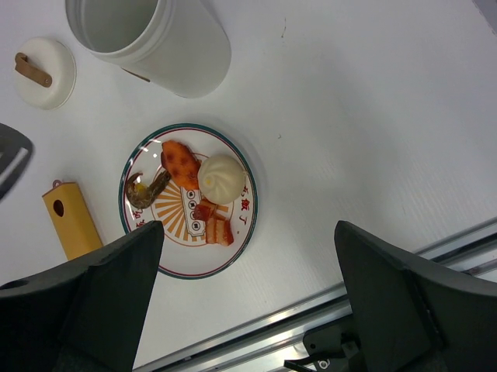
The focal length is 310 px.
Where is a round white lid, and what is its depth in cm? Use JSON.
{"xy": [43, 74], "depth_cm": 44.1}
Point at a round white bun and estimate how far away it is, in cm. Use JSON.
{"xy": [221, 178], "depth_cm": 34.7}
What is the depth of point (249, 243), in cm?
38.6
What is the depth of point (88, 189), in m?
0.460
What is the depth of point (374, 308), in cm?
10.3
